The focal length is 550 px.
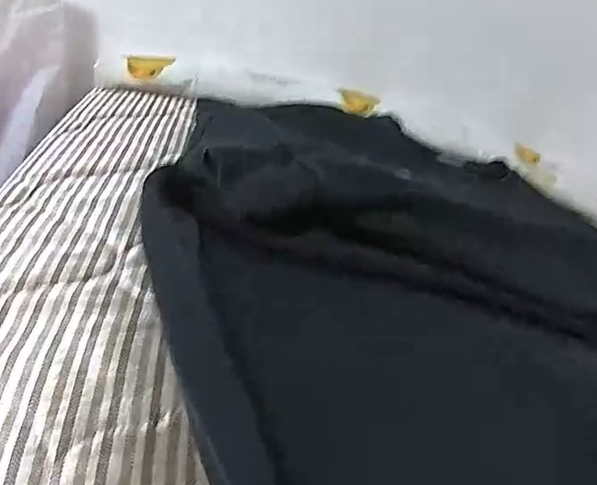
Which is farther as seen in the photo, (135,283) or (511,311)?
(511,311)

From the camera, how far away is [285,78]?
0.643 metres

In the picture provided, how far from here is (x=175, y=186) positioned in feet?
0.985

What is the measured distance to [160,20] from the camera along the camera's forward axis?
619 millimetres

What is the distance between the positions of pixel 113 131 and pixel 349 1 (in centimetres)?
34.0

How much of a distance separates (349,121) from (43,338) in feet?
1.335

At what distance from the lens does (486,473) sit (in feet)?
0.657

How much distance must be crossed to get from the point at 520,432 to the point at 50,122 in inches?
21.97

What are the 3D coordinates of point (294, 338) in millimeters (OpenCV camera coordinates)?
(-2, 42, 238)

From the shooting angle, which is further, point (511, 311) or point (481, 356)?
point (511, 311)

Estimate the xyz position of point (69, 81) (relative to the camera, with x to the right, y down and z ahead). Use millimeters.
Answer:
(-256, -203, 586)

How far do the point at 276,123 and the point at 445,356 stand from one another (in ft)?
0.972

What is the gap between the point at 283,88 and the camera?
0.621 meters

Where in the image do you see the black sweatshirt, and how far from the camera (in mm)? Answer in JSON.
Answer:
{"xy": [510, 419], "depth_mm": 231}

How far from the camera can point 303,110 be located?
551 millimetres

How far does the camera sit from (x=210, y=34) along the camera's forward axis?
63.4 cm

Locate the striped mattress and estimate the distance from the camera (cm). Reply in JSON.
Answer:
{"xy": [2, 472], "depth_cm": 15.3}

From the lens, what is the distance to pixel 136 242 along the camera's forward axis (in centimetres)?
31.0

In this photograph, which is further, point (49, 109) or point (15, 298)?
point (49, 109)
